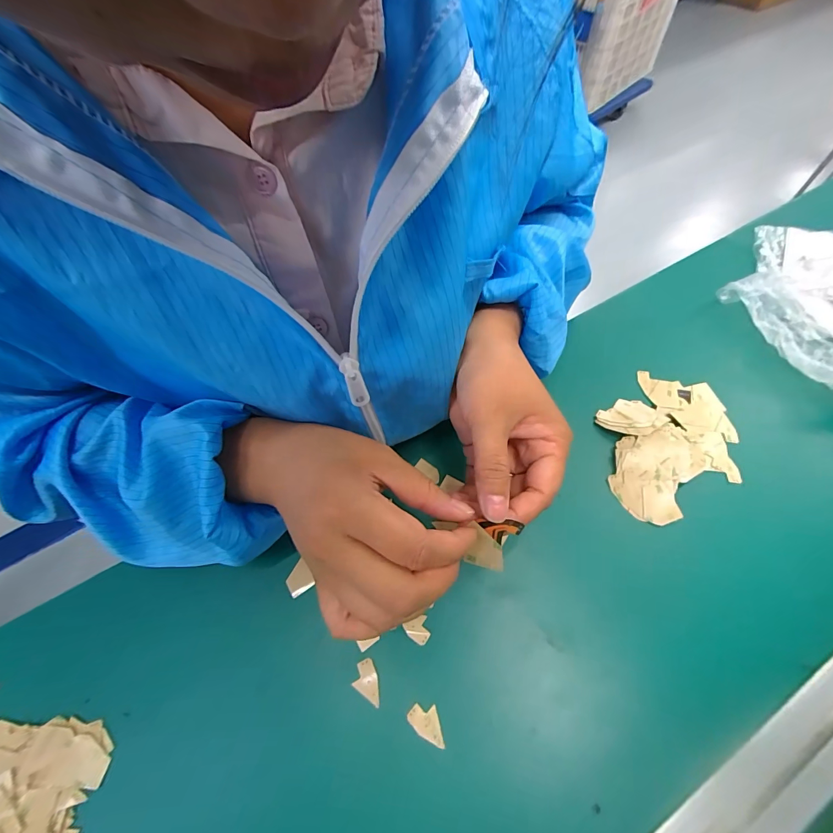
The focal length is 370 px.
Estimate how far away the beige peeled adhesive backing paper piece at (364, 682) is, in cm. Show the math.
Edge pixels: (370, 658), (372, 705)
Real size ≈ 3.0 cm
Size in pixels = √((372 - 370)² + (705 - 658)²) = 47 px
Distance from the camera = focal length · real size / size in pixels = 370 · 3.0 / 47 = 23.6 cm
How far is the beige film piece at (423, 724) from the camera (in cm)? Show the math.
Edge pixels: (431, 705), (442, 749)
Real size ≈ 2.7 cm
Size in pixels = √((442 - 431)² + (749 - 705)²) = 45 px
Distance from the camera = focal length · real size / size in pixels = 370 · 2.7 / 45 = 22.2 cm
